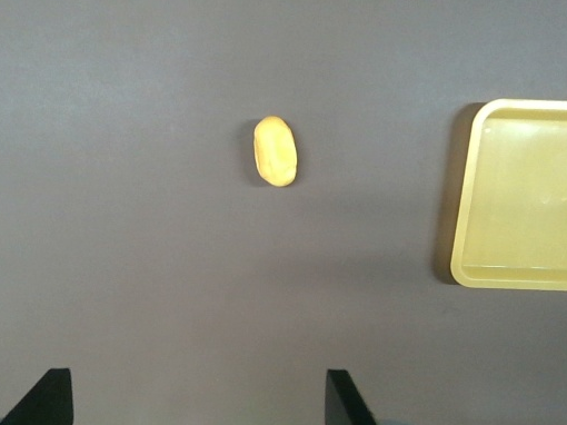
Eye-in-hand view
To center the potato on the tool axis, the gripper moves 7.1cm to the right and 13.3cm up.
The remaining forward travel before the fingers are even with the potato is 39.3cm.
